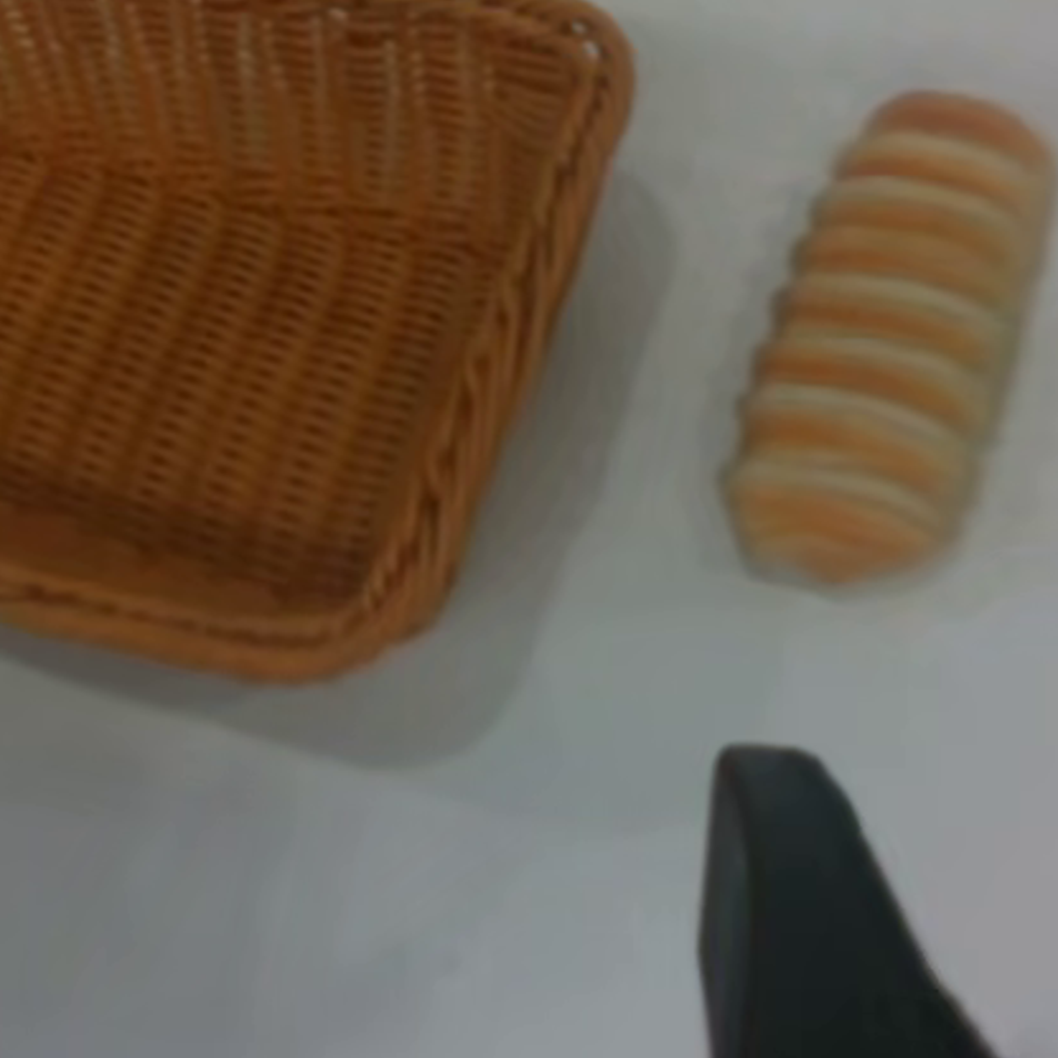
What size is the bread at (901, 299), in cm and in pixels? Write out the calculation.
Real size ≈ 14.5 cm
Opposite edges: (819, 581), (961, 98)
Apparent size = √((961 - 819)² + (581 - 98)²) = 503 px
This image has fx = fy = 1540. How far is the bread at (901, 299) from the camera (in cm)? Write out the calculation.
Depth = focal length · real size / apparent size = 1540 · 14.5 / 503 = 44.4 cm
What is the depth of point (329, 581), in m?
0.456
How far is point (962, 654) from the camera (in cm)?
41.1
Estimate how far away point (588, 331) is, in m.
0.478
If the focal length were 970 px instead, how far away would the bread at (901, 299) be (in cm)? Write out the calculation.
Depth = focal length · real size / apparent size = 970 · 14.5 / 503 = 28.0 cm
